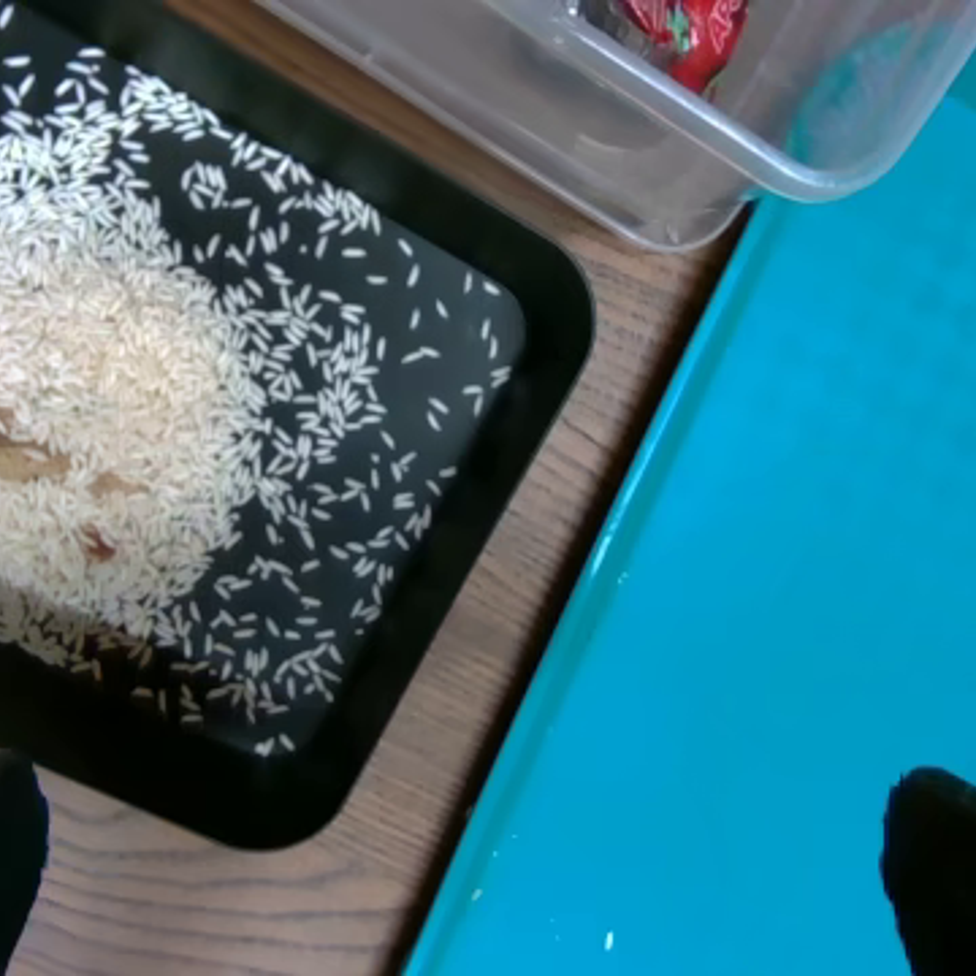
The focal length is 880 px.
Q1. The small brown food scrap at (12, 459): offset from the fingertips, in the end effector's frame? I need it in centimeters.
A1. Move 13.1 centimeters left, 3.1 centimeters down and 15.9 centimeters forward.

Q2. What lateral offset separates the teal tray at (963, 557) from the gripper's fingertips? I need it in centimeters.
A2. About 17.0 centimeters right, I think.

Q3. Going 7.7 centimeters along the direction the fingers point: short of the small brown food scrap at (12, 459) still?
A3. yes

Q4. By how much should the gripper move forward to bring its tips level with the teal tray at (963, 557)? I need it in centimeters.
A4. 19.0 centimeters in the pointing direction.

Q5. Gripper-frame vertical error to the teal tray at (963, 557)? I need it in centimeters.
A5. The up/down offset of the teal tray at (963, 557) from the tool axis, in the gripper frame, is 8.1 centimeters down.

